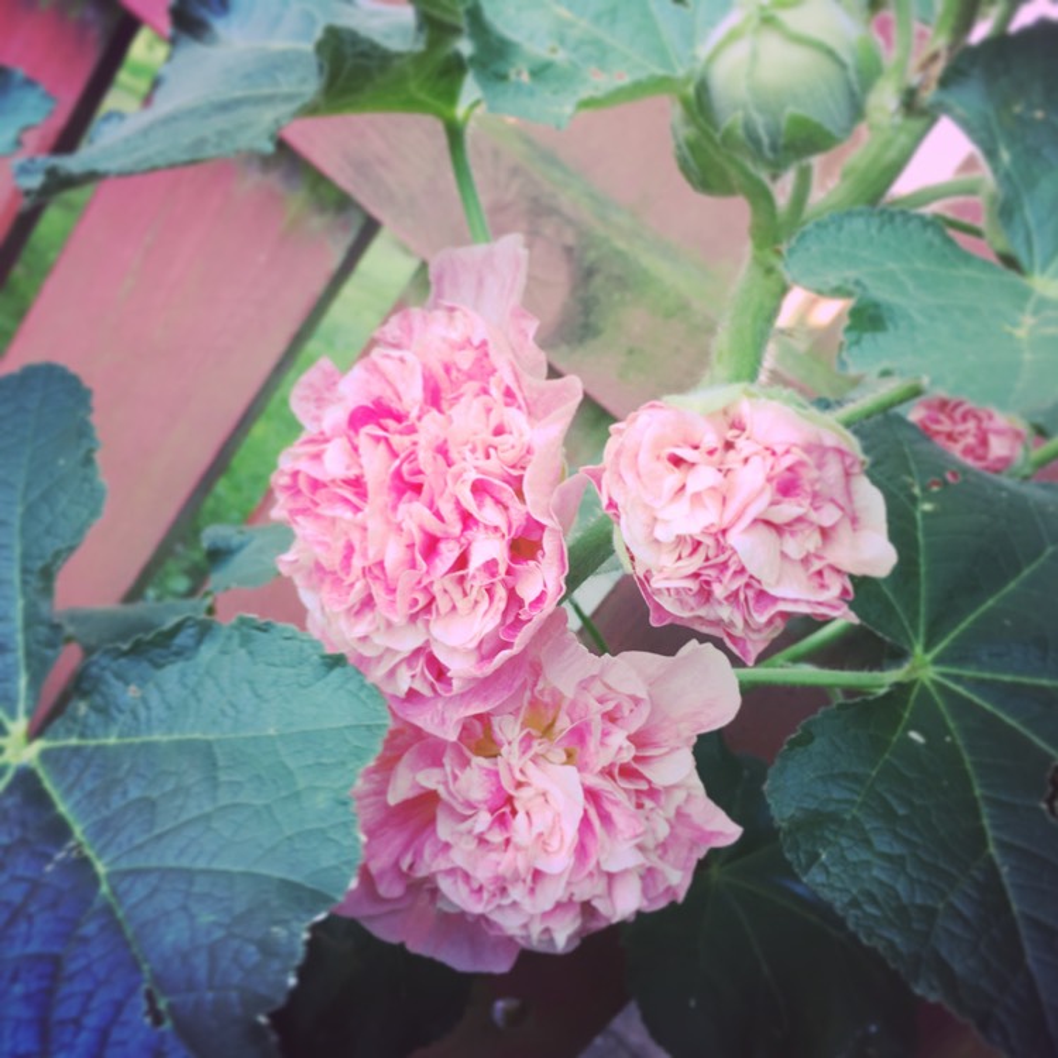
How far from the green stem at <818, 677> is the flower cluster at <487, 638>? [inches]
3.4 in.
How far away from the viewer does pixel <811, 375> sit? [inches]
17.3 in.
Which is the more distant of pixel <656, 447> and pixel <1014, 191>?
Pixel <1014, 191>.
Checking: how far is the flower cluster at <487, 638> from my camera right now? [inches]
12.3 in.
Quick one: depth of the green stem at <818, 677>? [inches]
13.9 in.
